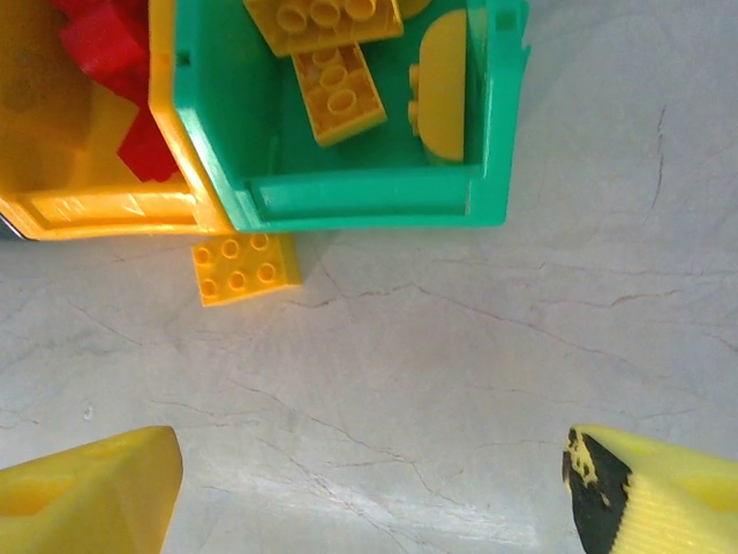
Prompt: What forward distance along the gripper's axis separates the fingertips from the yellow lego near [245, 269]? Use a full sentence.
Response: The fingertips would draw even with the yellow lego near [245, 269] after a forward move of 132 mm.

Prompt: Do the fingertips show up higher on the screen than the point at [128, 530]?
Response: Yes.

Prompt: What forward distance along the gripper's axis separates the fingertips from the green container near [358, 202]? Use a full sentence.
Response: The fingertips would draw even with the green container near [358, 202] after a forward move of 116 mm.

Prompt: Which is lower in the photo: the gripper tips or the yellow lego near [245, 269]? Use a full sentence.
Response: In the photo, the gripper tips appear lower than the yellow lego near [245, 269].

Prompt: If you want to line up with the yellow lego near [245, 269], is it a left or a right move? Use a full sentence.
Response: Aligning the TCP with the yellow lego near [245, 269] requires a shift to the left.

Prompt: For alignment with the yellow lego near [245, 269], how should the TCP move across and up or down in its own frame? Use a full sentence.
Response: In the gripper's frame, pointing the fingers straight at the yellow lego near [245, 269] calls for a shift of 60 mm to the left and 21 mm down.

